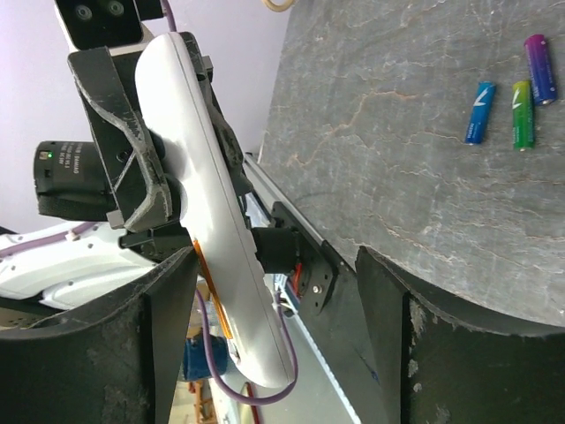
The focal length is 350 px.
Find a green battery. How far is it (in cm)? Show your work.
Location: (523, 109)
Opposite edges: (522, 81), (524, 150)
Size in the image = sqrt((524 - 522)^2 + (150 - 81)^2) = 69 px
Actual size: about 4.3 cm
Depth = focal length * actual size / size in the image = 350 * 4.3 / 69 = 21.8 cm
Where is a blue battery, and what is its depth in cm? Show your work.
Location: (485, 93)
Opposite edges: (472, 144), (488, 81)
Size in the image = sqrt((488 - 472)^2 + (144 - 81)^2) = 65 px
Actual size: about 4.3 cm
Depth = focal length * actual size / size in the image = 350 * 4.3 / 65 = 23.2 cm
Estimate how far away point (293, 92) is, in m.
0.535
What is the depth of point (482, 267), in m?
0.238
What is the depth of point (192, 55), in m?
0.191
